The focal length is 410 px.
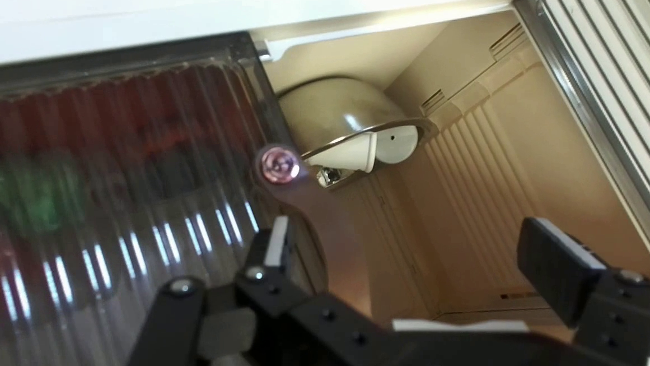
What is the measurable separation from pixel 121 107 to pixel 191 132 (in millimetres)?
27

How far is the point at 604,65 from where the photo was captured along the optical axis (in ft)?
0.789

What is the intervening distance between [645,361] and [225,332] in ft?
0.312

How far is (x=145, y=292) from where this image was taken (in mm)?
145

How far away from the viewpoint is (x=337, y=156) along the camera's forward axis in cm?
34.4

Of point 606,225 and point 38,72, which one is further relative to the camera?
point 606,225

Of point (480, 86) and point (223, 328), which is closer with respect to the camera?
point (223, 328)

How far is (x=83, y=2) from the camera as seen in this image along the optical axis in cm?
16.6

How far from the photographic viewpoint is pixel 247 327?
11.3cm

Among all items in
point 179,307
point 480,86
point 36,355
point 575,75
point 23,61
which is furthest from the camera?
point 480,86

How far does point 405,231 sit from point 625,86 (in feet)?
0.983

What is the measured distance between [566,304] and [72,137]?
180 mm

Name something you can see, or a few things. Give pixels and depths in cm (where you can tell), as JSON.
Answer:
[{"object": "companion door", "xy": [98, 151], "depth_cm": 15.3}, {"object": "reddish-brown strap handle", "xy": [340, 241]}, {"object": "metal bowl", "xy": [337, 105], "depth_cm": 34.6}]

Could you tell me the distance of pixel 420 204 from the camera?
48.5cm

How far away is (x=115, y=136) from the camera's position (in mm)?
157

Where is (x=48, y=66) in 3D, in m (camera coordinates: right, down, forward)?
(-0.104, -0.044, 0.156)

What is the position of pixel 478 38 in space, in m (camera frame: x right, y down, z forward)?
(0.129, -0.121, 0.346)

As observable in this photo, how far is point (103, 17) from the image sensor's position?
16.7 cm
